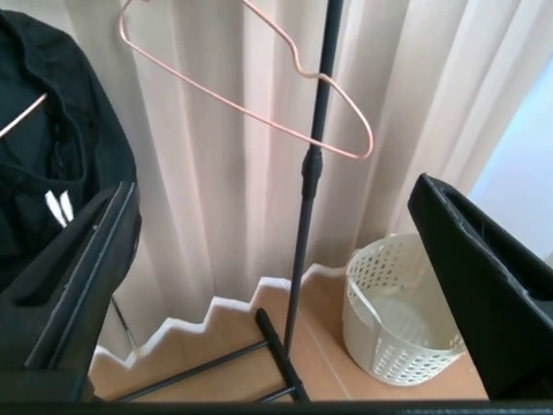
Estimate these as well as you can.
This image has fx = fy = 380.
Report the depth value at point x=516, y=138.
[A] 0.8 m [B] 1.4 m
[B]
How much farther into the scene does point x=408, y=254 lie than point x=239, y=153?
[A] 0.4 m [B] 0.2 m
[A]
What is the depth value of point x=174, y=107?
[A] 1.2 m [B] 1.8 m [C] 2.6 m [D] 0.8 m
[D]
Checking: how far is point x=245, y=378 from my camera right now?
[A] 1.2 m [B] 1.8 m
[A]
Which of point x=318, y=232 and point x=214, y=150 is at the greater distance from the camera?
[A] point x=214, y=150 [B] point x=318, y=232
[B]
